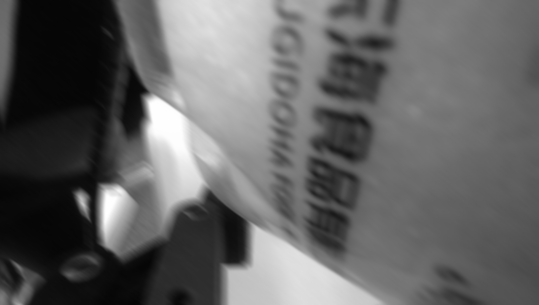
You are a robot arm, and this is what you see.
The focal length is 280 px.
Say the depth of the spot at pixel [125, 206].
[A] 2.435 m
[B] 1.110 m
B

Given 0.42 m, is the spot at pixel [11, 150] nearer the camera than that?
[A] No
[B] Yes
B

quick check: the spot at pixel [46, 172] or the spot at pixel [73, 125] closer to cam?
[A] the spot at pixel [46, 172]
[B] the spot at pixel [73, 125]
A

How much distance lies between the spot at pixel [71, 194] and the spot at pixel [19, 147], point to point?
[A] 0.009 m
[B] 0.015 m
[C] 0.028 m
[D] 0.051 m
D

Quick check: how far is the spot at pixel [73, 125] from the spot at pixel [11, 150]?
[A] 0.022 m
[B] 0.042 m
B

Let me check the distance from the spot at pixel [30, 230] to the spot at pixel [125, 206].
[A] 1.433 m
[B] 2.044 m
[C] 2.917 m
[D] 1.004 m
D

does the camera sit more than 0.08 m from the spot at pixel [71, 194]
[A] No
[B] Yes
B

